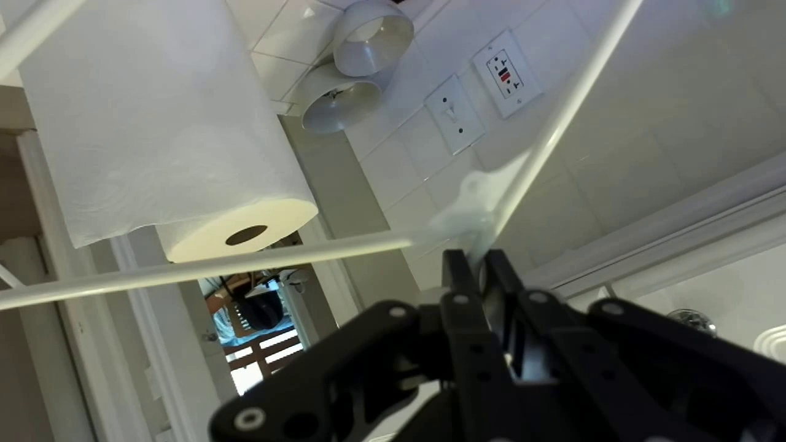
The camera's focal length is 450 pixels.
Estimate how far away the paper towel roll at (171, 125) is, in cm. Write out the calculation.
True size ~ 21.6 cm
Edges: (50, 172), (264, 90)
Apparent size = sqrt((264 - 50)**2 + (172 - 90)**2) = 229 px
Distance = focal length * true size / apparent size = 450 * 21.6 / 229 = 42.4 cm
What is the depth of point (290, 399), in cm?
8.9
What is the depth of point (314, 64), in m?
0.72
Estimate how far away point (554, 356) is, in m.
0.10
